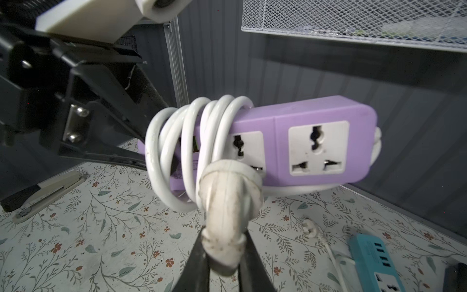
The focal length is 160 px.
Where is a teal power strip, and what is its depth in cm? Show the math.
Location: (378, 276)
Opposite edges: (357, 273), (390, 259)
Apparent size = √((390 − 357)² + (273 − 259)²) = 36 px
Real size ≈ 6.4 cm
Depth = focal length × real size / apparent size = 160 × 6.4 / 36 = 28.4 cm
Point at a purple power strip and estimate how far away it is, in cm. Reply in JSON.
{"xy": [273, 119], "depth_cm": 9.0}
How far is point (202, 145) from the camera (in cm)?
9.2
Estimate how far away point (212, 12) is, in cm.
55.8
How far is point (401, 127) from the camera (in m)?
0.373
